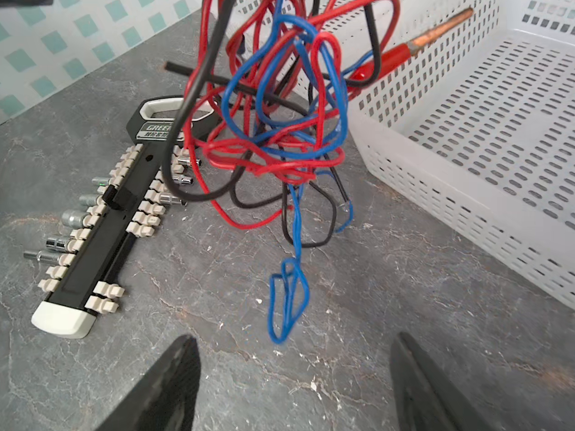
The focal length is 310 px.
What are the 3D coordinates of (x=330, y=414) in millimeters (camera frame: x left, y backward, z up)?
(-29, -218, -122)

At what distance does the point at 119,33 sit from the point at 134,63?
138mm

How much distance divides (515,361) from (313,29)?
234 mm

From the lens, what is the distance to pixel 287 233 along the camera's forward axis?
0.275 metres

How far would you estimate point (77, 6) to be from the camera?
51.3cm

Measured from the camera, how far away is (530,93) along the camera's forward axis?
1.000ft

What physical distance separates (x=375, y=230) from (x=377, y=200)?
3.0 cm

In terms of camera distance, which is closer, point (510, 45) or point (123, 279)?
point (123, 279)

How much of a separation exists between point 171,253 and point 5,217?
0.236 m

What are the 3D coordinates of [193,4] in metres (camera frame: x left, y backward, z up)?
(0.204, -0.630, 0.430)

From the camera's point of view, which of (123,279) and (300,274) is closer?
(300,274)

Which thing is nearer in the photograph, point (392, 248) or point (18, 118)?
point (392, 248)

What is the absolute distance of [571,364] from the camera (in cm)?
20.4

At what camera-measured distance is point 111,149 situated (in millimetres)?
399

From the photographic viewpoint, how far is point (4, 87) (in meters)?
0.519

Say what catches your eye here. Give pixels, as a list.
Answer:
- cables (281, 109)

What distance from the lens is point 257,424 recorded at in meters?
0.225

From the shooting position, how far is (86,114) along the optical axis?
0.451 meters
